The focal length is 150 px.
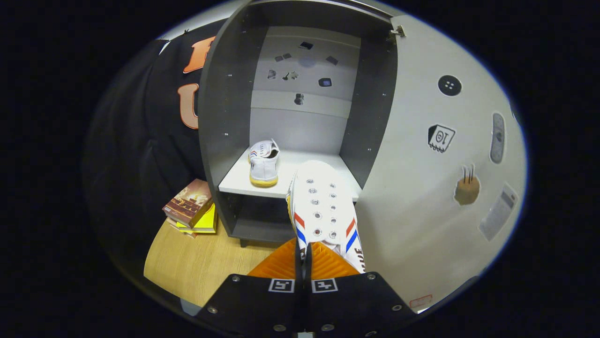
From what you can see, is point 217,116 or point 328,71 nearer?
point 217,116

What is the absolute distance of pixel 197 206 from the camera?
0.43 m

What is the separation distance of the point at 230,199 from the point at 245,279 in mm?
343

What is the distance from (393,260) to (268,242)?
319mm

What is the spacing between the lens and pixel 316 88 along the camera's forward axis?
0.44m

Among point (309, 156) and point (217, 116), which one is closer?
point (217, 116)

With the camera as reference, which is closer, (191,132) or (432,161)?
(432,161)

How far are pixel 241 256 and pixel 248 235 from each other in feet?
0.41

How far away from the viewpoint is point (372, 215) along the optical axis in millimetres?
274

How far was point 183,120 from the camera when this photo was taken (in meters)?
0.52

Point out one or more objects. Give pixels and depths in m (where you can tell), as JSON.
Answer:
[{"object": "cabinet shelf", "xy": [234, 180], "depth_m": 0.311}, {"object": "wooden counter", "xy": [196, 262], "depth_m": 0.326}, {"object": "white canvas shoe", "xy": [324, 206]}, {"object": "shoe cabinet", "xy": [220, 118], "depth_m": 0.254}, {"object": "cabinet door", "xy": [422, 187], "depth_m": 0.162}]

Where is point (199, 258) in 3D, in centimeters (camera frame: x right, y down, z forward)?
(-34.7, 31.6, 34.5)

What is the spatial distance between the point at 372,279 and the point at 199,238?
1.917 feet

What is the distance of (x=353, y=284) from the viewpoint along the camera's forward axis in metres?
0.06

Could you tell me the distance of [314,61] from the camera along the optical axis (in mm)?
380

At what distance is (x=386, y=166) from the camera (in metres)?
0.25

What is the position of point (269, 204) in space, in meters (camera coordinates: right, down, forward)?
(-0.120, 0.117, 0.511)

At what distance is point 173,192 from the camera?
2.285ft
